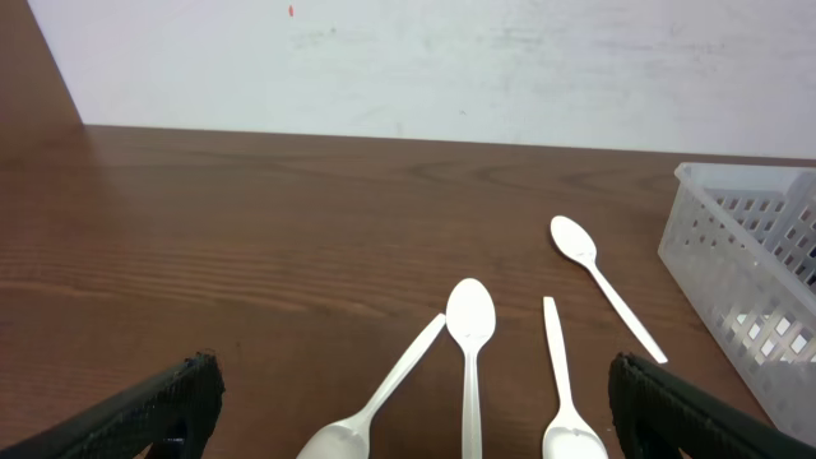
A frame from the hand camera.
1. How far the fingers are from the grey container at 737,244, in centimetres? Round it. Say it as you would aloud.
Twenty-nine centimetres
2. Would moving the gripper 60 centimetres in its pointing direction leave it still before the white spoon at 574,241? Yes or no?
No
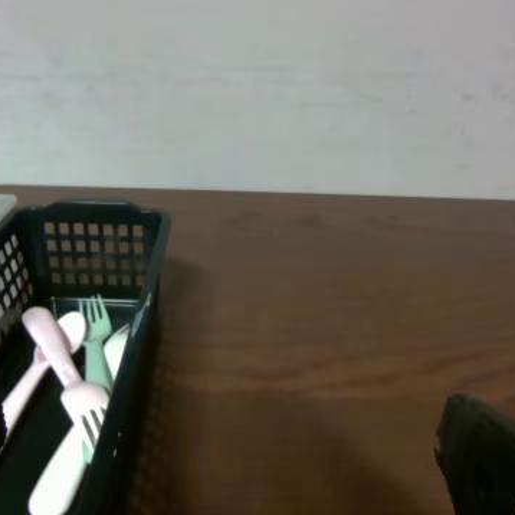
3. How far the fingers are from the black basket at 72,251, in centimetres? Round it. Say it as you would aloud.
Thirty-two centimetres
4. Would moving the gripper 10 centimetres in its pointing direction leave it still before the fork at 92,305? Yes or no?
Yes
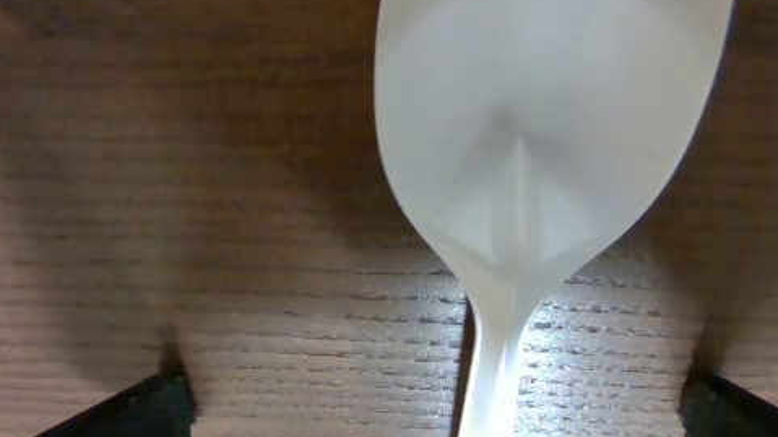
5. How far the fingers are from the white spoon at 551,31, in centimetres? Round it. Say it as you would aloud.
Seven centimetres
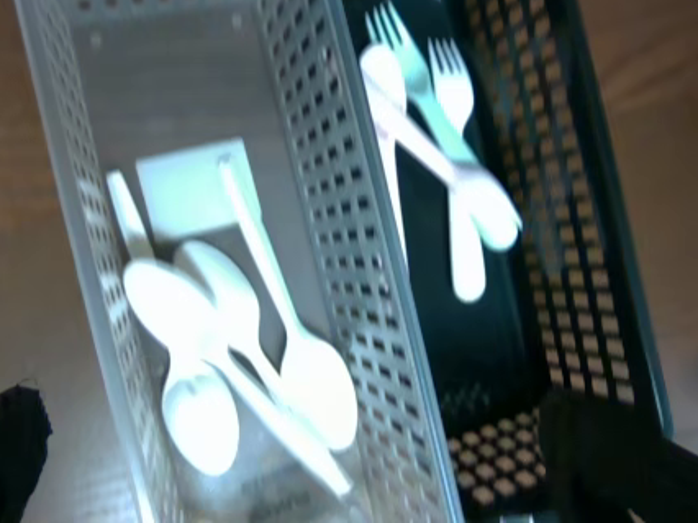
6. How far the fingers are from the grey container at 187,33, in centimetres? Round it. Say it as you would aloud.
Twenty-five centimetres
